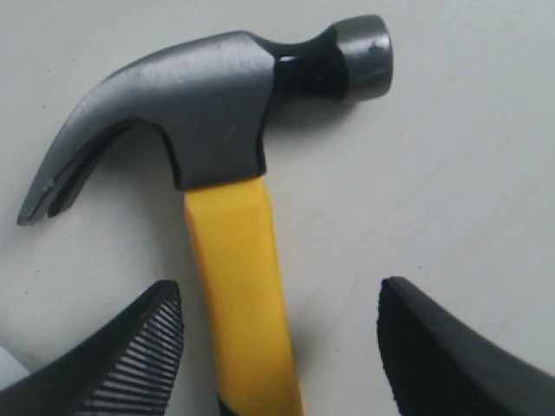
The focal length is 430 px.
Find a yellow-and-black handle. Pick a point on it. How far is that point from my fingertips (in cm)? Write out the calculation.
Where the fingertips would meet: at (281, 311), depth ≈ 12.0 cm
Yellow-and-black handle: at (228, 217), depth ≈ 11.9 cm
Forward = object depth − fingertip depth = 11.9 − 12.0 = -0.1 cm
Right of the fingertips ≈ -1.5 cm
Down from the fingertips ≈ -2.7 cm
Distance = √(forward² + right² + down²) = √((-0.1)² + (-1.5)² + (-2.7)²) = 3.1 cm
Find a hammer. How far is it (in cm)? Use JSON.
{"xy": [205, 91], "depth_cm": 11.0}
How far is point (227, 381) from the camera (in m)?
0.13
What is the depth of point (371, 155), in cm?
13.9
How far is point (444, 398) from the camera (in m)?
0.08
